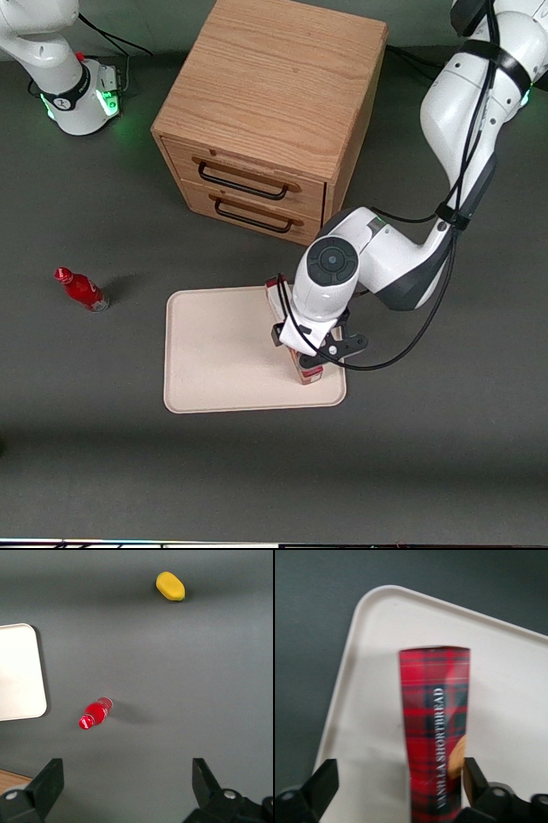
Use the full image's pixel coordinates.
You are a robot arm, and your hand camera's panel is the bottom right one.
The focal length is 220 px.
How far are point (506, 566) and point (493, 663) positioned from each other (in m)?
0.098

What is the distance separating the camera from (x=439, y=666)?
0.122 meters

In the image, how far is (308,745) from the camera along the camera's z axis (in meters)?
0.224

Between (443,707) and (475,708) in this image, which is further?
(475,708)

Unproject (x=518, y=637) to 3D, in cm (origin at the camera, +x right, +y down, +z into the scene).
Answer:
(11.2, -5.1, 22.7)

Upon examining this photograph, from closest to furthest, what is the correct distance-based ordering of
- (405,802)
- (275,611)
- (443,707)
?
(443,707), (275,611), (405,802)

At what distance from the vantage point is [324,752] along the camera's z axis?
0.720 ft

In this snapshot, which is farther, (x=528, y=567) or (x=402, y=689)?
(x=528, y=567)

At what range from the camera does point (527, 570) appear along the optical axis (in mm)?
222

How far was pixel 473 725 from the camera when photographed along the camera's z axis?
23.3 centimetres

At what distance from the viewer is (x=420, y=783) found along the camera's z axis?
134mm

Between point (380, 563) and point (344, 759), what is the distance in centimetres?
19.7

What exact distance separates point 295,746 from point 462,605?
0.725 ft

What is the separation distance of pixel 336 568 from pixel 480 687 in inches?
7.19

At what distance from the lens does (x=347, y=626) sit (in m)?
0.216

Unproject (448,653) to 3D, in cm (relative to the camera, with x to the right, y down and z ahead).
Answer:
(2.1, -1.8, 12.2)

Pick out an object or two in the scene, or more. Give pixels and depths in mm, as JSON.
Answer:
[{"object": "cream tray", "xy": [516, 692], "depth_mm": 233}, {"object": "red plaid box", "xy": [435, 720], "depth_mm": 126}]

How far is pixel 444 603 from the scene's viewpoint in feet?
0.701
